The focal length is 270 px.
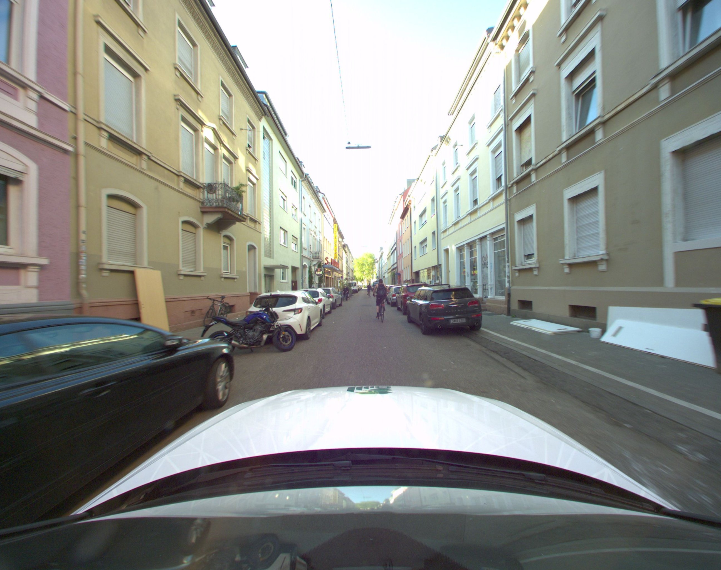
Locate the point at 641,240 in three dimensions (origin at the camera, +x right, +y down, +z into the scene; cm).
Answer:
(575, -89, 562)

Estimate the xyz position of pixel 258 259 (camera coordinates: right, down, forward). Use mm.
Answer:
(-6178, -1348, 15597)

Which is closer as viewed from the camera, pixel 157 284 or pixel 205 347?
pixel 205 347

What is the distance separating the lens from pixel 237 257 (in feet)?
42.5

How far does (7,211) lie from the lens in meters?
5.08

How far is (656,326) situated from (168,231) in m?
12.4

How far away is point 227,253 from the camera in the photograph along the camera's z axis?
1254 cm

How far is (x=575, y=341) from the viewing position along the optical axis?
6.08 meters

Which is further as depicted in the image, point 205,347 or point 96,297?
point 96,297

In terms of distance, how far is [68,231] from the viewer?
5.60m

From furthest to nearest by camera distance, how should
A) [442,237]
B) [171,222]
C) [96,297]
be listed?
[442,237] > [171,222] > [96,297]

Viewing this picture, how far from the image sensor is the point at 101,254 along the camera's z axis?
6.27 metres

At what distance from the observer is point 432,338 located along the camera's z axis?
24.9ft

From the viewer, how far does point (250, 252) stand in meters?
15.3

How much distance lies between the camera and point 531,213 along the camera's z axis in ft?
30.5

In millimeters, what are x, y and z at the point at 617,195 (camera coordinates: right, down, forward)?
(5707, -1961, 6122)

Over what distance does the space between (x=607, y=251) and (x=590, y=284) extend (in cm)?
94

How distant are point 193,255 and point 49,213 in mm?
4645

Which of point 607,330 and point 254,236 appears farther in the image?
point 254,236

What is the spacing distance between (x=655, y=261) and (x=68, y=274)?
39.1 ft

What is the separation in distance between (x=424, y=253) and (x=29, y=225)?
23499 mm

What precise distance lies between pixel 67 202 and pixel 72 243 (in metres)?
0.83

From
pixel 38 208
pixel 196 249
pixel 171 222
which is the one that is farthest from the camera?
pixel 196 249
